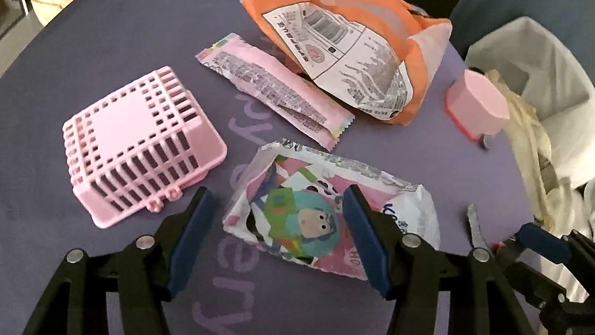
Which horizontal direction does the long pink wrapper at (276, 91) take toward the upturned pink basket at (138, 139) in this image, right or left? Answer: Left.
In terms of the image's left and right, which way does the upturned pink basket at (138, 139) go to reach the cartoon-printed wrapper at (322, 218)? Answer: Right.
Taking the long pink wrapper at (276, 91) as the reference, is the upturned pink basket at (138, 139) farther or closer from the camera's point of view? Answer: Closer.
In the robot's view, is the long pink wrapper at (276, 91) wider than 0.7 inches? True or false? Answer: True.
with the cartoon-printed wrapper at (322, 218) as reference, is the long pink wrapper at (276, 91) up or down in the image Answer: Up.
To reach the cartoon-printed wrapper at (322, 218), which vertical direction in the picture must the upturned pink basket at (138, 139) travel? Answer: Down.
